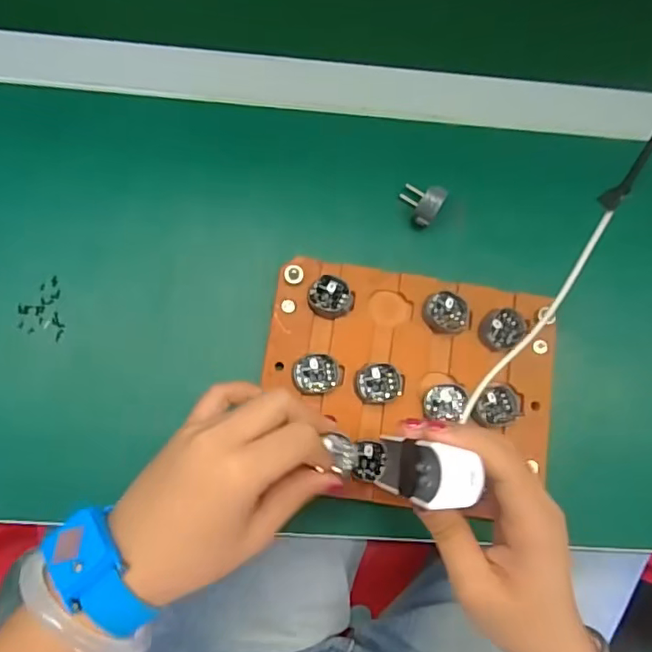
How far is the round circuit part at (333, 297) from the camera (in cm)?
36.8
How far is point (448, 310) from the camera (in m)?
0.367
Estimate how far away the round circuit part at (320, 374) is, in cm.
35.9
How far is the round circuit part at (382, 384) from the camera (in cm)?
36.1
